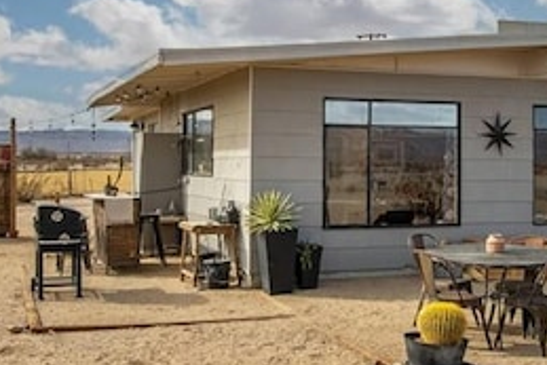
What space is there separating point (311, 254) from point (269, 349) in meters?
2.91

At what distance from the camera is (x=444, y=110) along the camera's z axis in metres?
10.6

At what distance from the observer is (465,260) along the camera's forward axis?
7012 millimetres

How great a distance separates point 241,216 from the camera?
32.7 ft

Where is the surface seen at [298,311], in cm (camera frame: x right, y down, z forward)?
(23, 116, 821)

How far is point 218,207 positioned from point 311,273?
1825 mm

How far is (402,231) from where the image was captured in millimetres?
10392

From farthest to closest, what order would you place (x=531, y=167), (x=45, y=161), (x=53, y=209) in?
(x=45, y=161), (x=531, y=167), (x=53, y=209)

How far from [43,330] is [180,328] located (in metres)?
1.07

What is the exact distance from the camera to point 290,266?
9315 millimetres

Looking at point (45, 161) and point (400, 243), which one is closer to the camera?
point (400, 243)

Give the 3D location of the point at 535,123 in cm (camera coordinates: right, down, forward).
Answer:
(317, -71, 1099)

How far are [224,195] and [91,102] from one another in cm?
636

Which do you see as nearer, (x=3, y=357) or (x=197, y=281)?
(x=3, y=357)

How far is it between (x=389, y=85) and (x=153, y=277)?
3.55 m

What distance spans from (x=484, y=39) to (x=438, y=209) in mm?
2037

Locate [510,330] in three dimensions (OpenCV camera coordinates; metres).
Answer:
(1.92, 1.20, 7.38)

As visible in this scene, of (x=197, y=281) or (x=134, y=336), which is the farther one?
(x=197, y=281)

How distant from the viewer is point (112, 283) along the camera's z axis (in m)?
10.2

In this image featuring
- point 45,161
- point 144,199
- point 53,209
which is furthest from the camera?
point 45,161

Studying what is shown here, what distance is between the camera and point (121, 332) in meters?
7.23

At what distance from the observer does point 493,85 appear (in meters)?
10.8

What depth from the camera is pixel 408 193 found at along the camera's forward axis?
10.5 m
